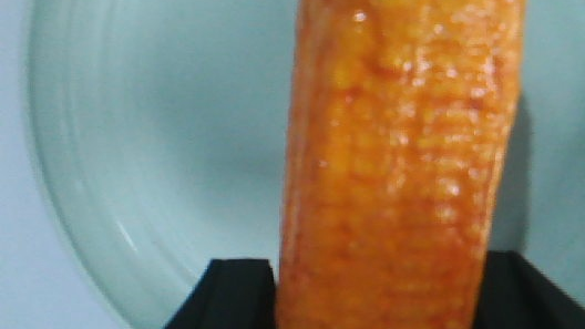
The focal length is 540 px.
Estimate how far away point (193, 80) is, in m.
0.179
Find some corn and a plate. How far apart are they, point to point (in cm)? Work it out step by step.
Corn: at (410, 40), depth ≈ 7.8 cm
Plate: at (161, 42), depth ≈ 17.9 cm
Difference across the image ≈ 7.3 cm
Depth difference = 17.9 - 7.8 = 10.1 cm
Straight-line distance = √(difference across the image² + depth difference²) = √(7.3² + 10.1²) = 12.5 cm
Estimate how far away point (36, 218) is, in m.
0.207
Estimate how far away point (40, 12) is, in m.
0.168
